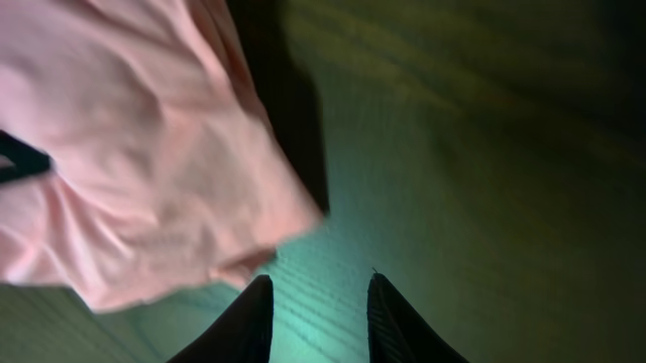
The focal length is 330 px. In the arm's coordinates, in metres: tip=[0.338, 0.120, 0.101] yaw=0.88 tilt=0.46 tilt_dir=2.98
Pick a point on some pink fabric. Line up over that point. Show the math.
Pink fabric: pixel (172, 197)
Where the gripper would land: (366, 230)
Offset right in the picture ≈ -0.103 m
Offset up in the picture ≈ 0.023 m
Picture right, in the arm's axes = (cos(yaw), sin(yaw)) = (cos(0.88), sin(0.88)) = (0.637, 0.771)
Picture up, in the arm's axes = (-sin(yaw), cos(yaw)) = (-0.771, 0.637)
Move = offset right · picture right + offset up · picture up = -0.103 · (0.637, 0.771) + 0.023 · (-0.771, 0.637) = (-0.083, -0.065) m
New position = tip + move = (0.338, 0.120) + (-0.083, -0.065) = (0.255, 0.055) m
Length of the move = √((-0.083)² + (-0.065)²) = 0.105 m
Already lined up (within 0.02 m)? 0.105 ≥ 0.02, so no
